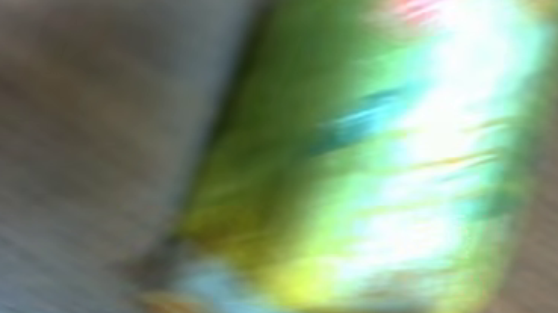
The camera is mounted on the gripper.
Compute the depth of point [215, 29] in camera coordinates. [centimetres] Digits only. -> 13.2
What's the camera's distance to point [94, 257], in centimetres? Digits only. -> 12.7
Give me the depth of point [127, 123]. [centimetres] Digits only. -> 12.7
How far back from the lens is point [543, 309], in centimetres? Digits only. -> 17.1
